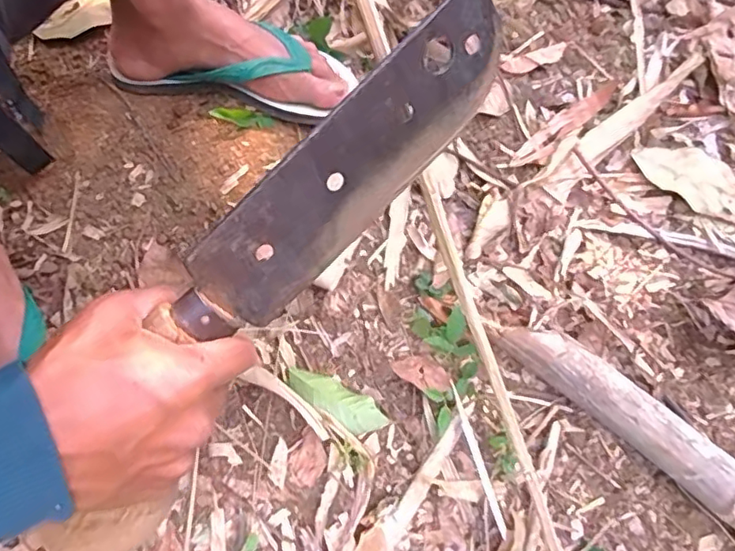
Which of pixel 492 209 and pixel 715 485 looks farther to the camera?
pixel 492 209

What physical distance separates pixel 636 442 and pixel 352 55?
1.431 ft

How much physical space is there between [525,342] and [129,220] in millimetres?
354

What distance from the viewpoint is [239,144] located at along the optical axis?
1.737 feet

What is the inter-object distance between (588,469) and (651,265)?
194 millimetres

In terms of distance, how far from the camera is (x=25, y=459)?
24.8 centimetres

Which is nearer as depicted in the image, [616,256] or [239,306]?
[239,306]

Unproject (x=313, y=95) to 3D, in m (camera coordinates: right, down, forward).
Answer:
(-0.050, -0.166, 0.522)

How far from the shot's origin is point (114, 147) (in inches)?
20.84

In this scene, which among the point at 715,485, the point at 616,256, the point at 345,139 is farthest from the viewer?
the point at 616,256

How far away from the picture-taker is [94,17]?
584 mm

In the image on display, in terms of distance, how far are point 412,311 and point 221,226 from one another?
9.95 inches

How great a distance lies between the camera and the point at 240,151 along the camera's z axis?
20.76 inches

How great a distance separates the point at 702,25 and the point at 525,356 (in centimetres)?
42.0

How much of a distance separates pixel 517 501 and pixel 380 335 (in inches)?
6.30

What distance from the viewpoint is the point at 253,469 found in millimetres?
448

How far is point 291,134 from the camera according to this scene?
1.786 feet

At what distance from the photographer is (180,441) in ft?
0.90

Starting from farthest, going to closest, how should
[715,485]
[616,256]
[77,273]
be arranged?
[616,256]
[77,273]
[715,485]

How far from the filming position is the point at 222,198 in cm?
51.1

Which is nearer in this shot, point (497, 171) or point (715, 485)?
point (715, 485)

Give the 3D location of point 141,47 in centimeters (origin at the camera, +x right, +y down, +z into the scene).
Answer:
(-20.9, -21.2, 51.5)

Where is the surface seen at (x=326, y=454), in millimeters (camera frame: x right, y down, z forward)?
(-32, 135, 454)
